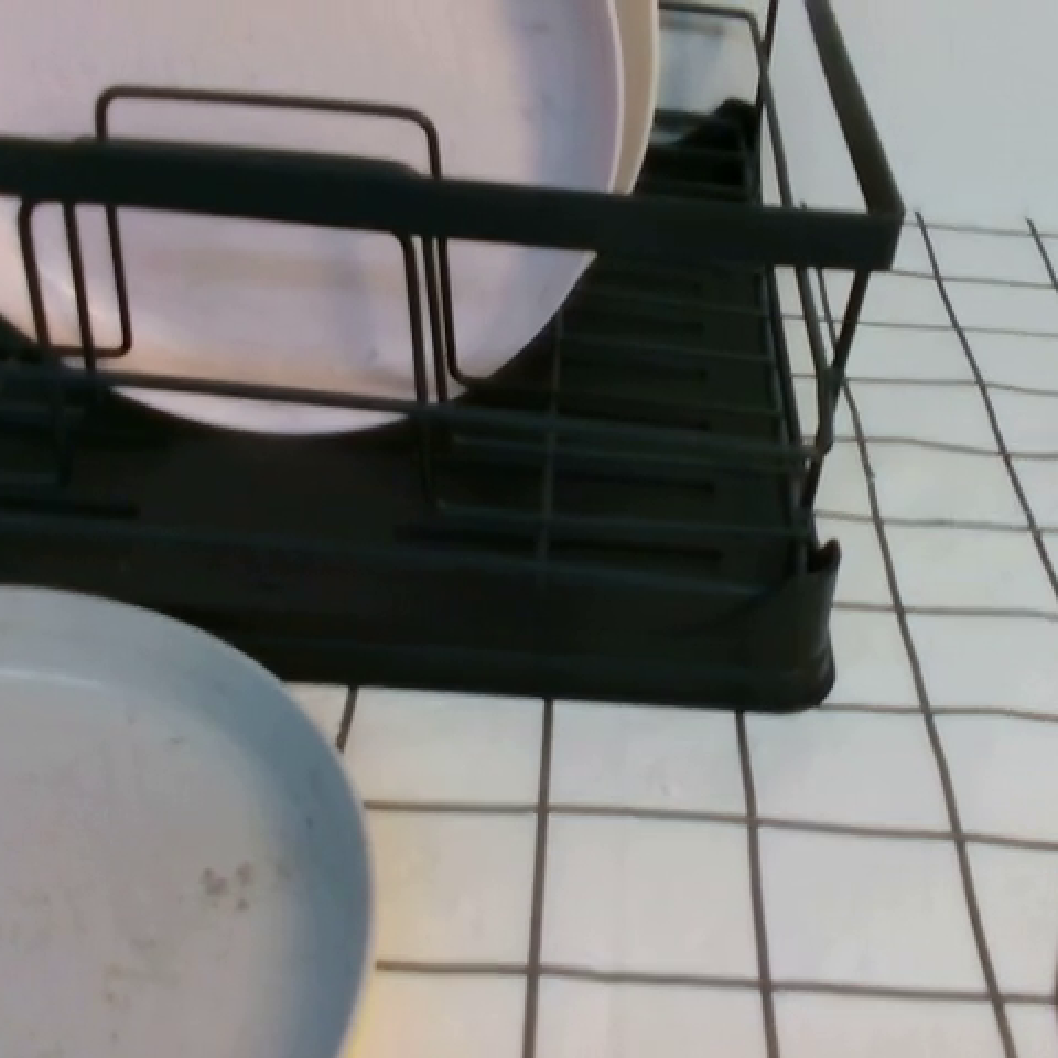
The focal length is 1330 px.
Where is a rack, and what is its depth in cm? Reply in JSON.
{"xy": [594, 576], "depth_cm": 35.4}
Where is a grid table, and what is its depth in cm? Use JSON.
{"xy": [995, 576], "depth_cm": 42.1}
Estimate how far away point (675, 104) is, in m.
0.585
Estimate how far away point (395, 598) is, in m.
0.355
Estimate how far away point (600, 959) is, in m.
0.303
